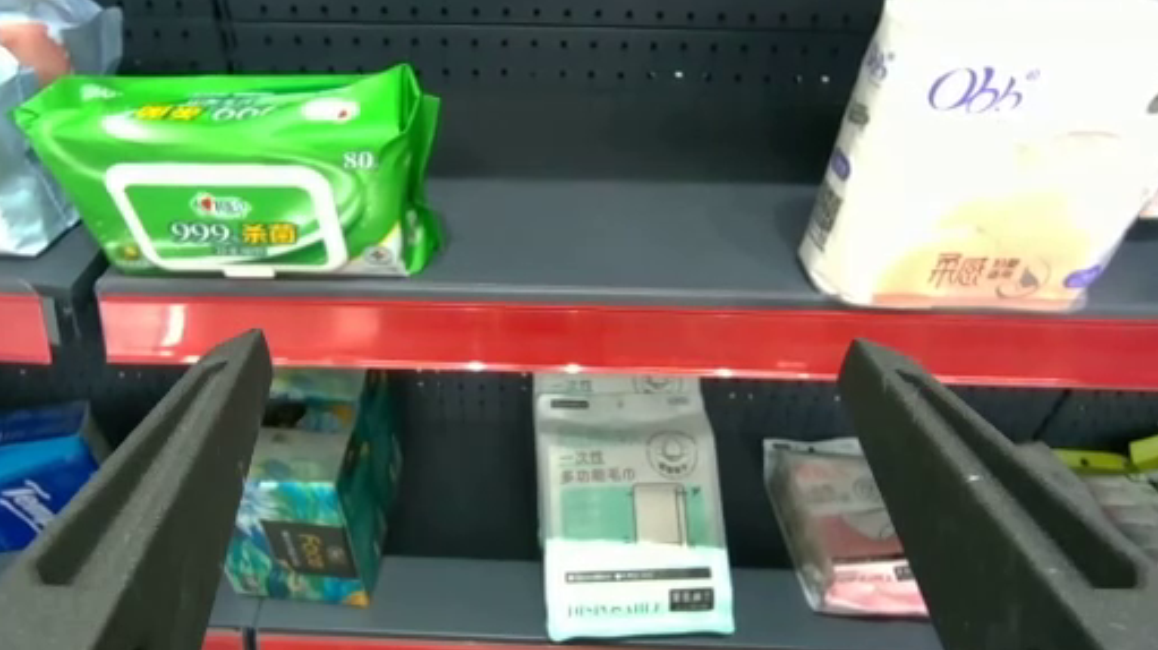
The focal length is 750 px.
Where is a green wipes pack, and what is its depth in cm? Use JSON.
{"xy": [236, 175], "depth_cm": 36.7}
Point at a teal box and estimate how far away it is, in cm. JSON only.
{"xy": [320, 481], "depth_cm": 58.2}
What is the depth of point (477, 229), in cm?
47.0
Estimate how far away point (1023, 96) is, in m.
0.34
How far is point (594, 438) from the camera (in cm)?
72.2
